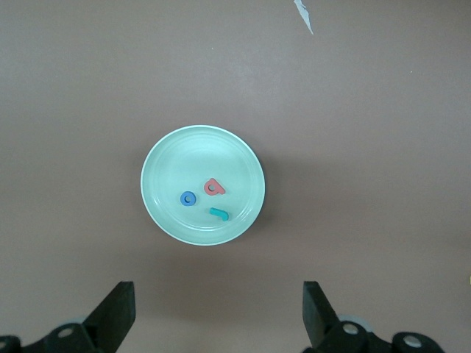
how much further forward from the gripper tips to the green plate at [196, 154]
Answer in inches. 12.2
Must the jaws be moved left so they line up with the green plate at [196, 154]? yes
